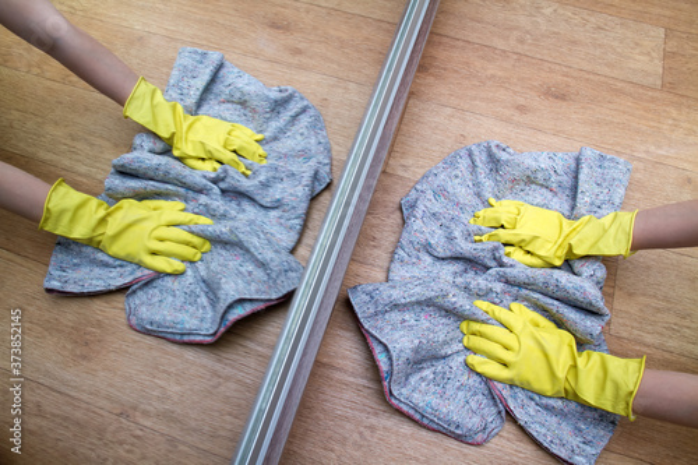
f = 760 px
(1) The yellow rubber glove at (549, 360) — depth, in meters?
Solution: 1.010 m
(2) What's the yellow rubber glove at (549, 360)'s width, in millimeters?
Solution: 90 mm
